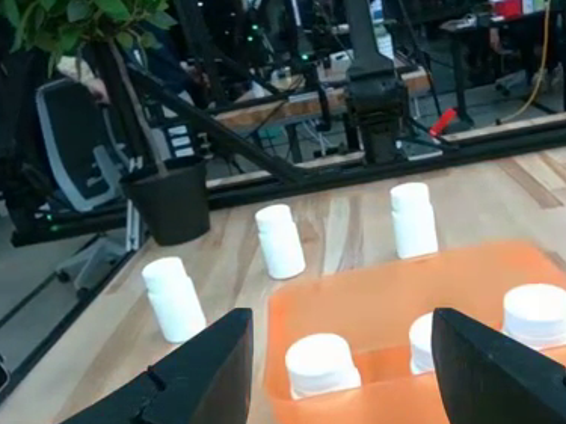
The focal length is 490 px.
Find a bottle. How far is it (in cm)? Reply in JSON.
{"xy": [169, 285], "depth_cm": 42.9}
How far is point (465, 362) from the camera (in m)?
0.089
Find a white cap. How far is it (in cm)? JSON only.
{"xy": [539, 304], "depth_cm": 26.3}
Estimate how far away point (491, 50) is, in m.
3.527
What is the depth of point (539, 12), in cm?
323.0
